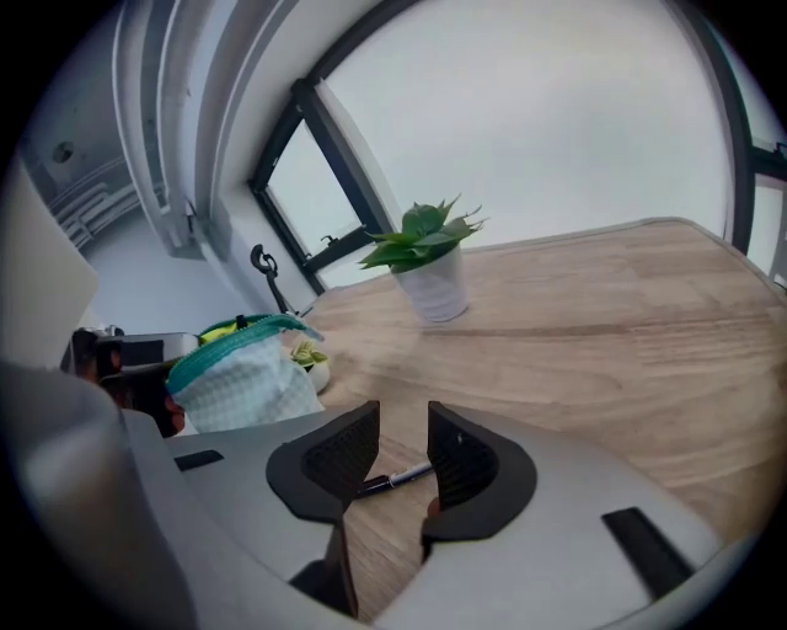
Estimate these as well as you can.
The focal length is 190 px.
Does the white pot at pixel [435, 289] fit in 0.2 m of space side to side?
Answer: Yes
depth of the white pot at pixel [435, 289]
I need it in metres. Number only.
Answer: 0.232
